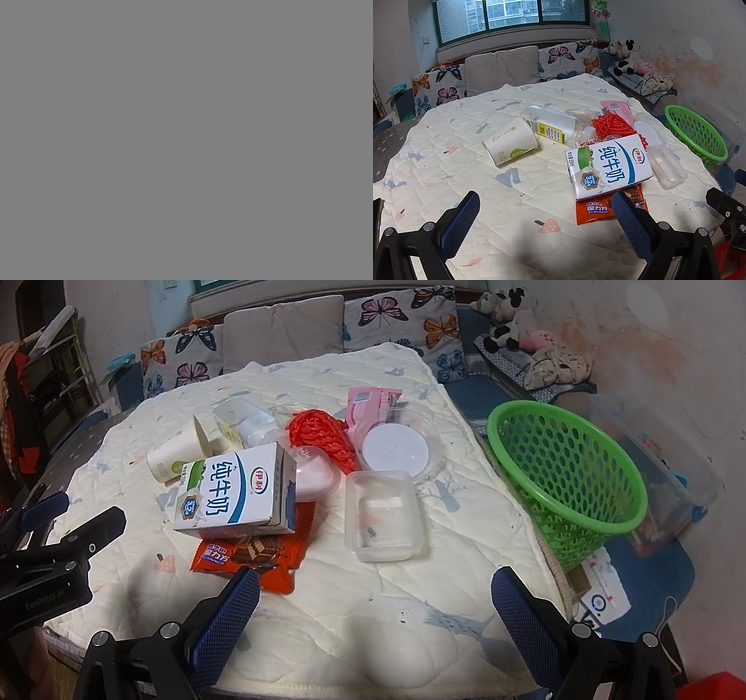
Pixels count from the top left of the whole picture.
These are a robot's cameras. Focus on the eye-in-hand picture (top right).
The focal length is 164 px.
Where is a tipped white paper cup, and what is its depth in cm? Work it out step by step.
Pixel: (512, 144)
Endpoints: (489, 154), (531, 129)
Size in pixels = sqrt((531 - 489)**2 + (154 - 129)**2) = 49 px
Physical size ~ 8.5 cm
Depth = focal length * physical size / size in pixels = 164 * 8.5 / 49 = 28.4 cm
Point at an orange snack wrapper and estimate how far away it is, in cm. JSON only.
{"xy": [594, 211], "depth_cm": 19.7}
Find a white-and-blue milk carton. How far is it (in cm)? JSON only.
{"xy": [608, 167], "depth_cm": 18.9}
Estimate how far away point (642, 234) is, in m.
0.063
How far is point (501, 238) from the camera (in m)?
0.188
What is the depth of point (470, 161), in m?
0.314
